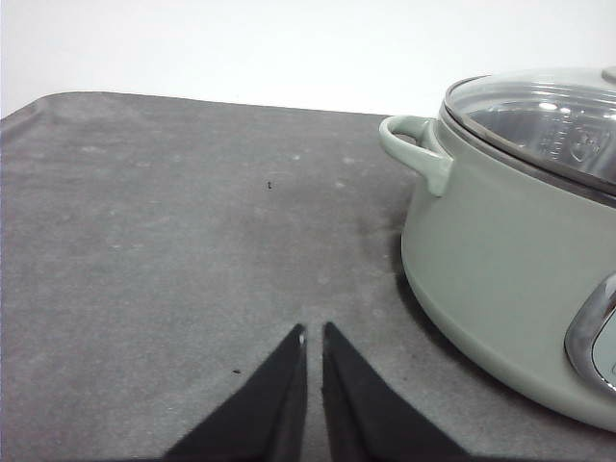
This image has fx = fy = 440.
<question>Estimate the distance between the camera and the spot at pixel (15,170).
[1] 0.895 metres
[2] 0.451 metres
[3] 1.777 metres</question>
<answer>2</answer>
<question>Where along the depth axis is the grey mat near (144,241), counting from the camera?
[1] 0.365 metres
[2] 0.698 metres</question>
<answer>1</answer>
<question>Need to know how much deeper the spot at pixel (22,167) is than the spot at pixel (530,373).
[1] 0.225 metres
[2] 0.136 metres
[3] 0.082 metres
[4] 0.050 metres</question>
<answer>1</answer>
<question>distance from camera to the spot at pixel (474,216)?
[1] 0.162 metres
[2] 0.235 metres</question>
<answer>2</answer>
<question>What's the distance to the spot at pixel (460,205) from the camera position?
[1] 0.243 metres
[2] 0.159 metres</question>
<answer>1</answer>
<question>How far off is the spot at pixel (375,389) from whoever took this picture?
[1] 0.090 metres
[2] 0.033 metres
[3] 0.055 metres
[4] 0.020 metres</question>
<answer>1</answer>
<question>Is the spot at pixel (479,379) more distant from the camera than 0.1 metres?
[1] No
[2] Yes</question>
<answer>2</answer>
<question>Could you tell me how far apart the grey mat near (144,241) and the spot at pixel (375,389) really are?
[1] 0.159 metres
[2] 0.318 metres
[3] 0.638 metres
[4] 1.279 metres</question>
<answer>2</answer>
